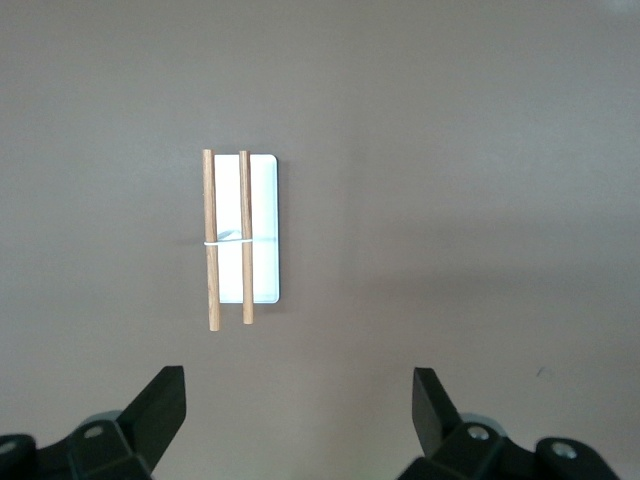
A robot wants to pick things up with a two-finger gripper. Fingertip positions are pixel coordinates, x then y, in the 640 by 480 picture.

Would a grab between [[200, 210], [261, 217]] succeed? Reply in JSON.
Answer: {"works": true}

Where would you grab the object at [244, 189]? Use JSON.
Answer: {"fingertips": [[203, 220], [228, 221]]}

